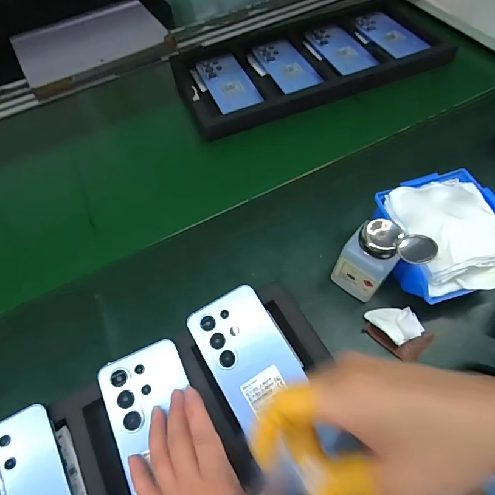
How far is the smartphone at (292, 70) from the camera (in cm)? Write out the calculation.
Edges: (252, 49), (322, 82)
True size across the view ≈ 14.3 cm
Apparent size = sqrt((322 - 252)^2 + (82 - 49)^2) = 77 px
Focal length ≈ 350 px
Distance = focal length * true size / apparent size = 350 * 14.3 / 77 = 65.0 cm
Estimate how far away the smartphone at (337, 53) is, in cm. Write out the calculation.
Edges: (305, 33), (378, 64)
True size across the view ≈ 15.2 cm
Apparent size = sqrt((378 - 305)^2 + (64 - 33)^2) = 79 px
Distance = focal length * true size / apparent size = 350 * 15.2 / 79 = 67.3 cm
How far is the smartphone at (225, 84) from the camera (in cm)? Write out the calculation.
Edges: (214, 57), (244, 108)
True size across the view ≈ 10.7 cm
Apparent size = sqrt((244 - 214)^2 + (108 - 57)^2) = 59 px
Distance = focal length * true size / apparent size = 350 * 10.7 / 59 = 63.5 cm
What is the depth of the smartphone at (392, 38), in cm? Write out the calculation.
Edges: (361, 15), (415, 53)
True size across the view ≈ 13.1 cm
Apparent size = sqrt((415 - 361)^2 + (53 - 15)^2) = 66 px
Distance = focal length * true size / apparent size = 350 * 13.1 / 66 = 69.5 cm
